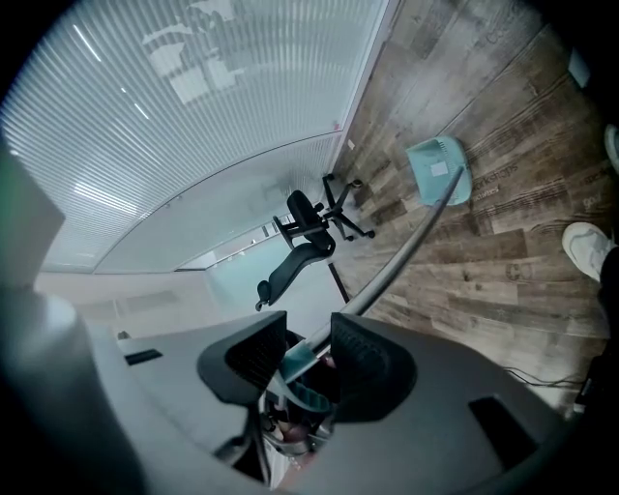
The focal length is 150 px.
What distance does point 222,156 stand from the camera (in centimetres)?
60.9

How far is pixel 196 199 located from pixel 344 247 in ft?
5.338

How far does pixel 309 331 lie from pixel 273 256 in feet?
5.123

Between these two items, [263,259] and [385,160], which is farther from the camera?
[263,259]

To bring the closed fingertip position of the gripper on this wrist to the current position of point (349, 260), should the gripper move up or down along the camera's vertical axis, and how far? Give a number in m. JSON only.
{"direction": "down", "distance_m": 0.174}

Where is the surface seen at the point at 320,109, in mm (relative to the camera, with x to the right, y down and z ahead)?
(56, -674, 584)

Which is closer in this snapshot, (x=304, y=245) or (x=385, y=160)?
(x=385, y=160)

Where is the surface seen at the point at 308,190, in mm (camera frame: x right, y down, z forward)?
(-15, -540, 1456)

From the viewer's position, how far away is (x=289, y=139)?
716mm

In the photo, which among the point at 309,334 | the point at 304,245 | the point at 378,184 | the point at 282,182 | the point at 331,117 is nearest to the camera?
the point at 331,117

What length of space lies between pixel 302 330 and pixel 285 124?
291.9 centimetres

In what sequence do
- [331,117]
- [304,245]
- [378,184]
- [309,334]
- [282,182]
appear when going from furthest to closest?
[309,334]
[304,245]
[282,182]
[378,184]
[331,117]

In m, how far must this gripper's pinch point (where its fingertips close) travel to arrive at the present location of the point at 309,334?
2.908

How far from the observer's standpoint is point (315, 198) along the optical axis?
1754 mm

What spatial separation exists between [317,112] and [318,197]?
1171 millimetres

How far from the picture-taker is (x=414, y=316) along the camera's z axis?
93.7cm

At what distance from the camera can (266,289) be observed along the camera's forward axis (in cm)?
128.1

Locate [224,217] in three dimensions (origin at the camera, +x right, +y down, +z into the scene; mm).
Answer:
(-744, -230, 1169)

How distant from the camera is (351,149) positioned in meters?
0.867

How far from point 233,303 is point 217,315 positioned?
47.5 centimetres

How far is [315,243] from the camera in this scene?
1115 millimetres

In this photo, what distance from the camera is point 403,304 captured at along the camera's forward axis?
1032 mm

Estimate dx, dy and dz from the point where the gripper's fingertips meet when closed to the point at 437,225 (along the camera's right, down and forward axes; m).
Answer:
(0.594, -0.133, 0.435)

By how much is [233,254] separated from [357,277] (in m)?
2.228

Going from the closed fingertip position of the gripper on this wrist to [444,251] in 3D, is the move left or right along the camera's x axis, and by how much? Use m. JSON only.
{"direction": "right", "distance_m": 0.647}

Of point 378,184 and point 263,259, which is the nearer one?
point 378,184

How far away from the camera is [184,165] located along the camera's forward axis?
1.711ft
